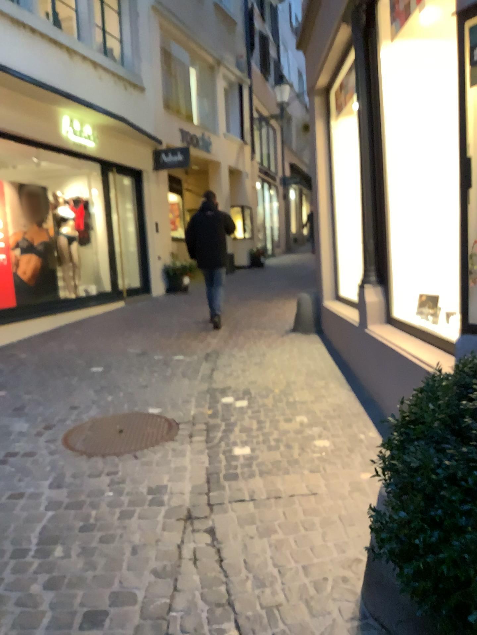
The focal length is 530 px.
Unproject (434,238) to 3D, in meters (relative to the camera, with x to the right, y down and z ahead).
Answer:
(1.35, -0.50, 3.64)

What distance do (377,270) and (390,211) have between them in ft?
1.38

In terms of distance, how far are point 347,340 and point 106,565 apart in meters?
2.89

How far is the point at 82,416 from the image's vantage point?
372 cm

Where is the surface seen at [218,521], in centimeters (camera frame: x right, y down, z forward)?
(-8, 94, 237)

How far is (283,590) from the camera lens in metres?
1.90

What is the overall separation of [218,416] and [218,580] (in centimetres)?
172

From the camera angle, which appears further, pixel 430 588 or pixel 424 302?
pixel 424 302

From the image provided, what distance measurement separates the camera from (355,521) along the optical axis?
2.26 metres

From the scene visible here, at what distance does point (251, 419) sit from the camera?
3582 mm

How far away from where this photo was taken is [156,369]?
4.83 m

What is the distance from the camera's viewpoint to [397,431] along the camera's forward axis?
3.62ft

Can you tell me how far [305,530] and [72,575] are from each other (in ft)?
3.09

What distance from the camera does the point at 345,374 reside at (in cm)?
433

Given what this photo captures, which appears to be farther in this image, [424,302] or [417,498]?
[424,302]

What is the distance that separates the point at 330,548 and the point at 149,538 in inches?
29.8

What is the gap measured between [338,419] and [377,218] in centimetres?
142

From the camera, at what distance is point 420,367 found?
283 cm

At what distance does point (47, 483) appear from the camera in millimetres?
2773

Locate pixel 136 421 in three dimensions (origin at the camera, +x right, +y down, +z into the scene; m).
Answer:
(-0.68, 0.76, 3.61)
